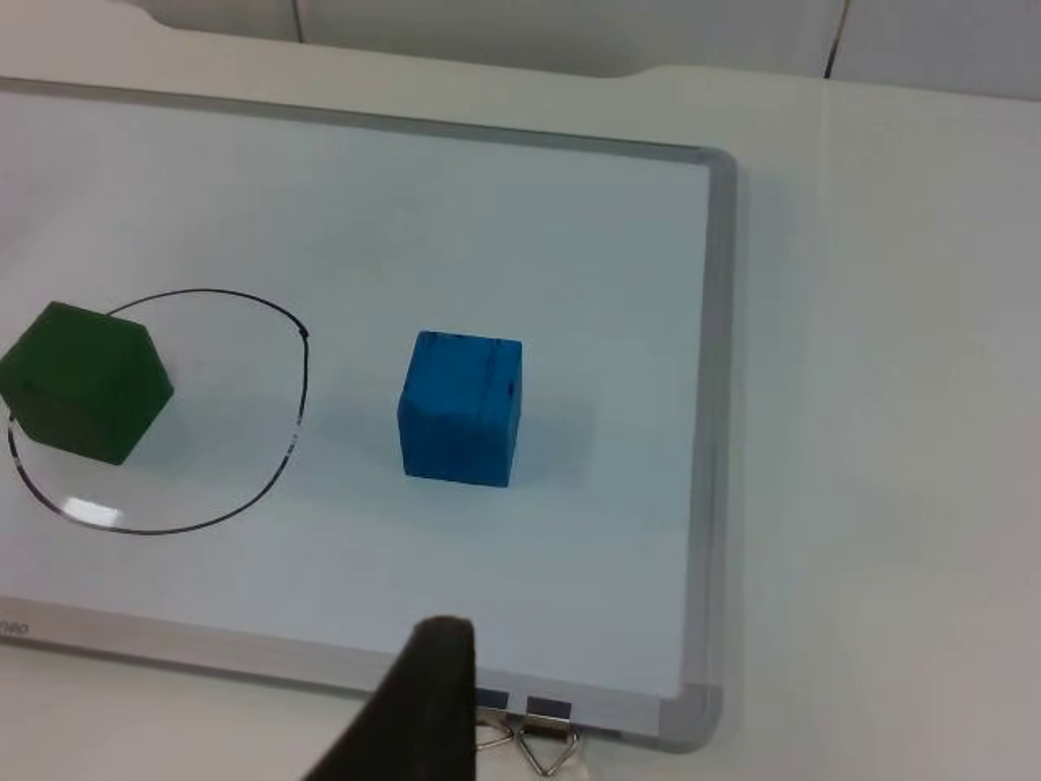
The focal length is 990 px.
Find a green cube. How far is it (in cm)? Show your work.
Pixel: (85, 383)
Edge pixels: (66, 449), (103, 314)
Size in pixels = sqrt((103 - 66)^2 + (449 - 314)^2) = 140 px
Actual size: about 6.7 cm
Distance = focal length * actual size / size in pixels = 990 * 6.7 / 140 = 47.4 cm
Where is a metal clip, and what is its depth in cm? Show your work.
Pixel: (547, 719)
Edge pixels: (518, 737), (578, 737)
Size in pixels = 578 - 518 = 60 px
Actual size: about 2.4 cm
Distance = focal length * actual size / size in pixels = 990 * 2.4 / 60 = 39.6 cm
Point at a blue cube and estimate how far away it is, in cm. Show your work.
Pixel: (461, 397)
Edge pixels: (450, 481), (468, 335)
Size in pixels = sqrt((468 - 450)^2 + (481 - 335)^2) = 147 px
Actual size: about 6.9 cm
Distance = focal length * actual size / size in pixels = 990 * 6.9 / 147 = 46.5 cm
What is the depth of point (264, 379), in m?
0.513
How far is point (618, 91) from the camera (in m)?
0.696
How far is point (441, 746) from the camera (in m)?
0.085
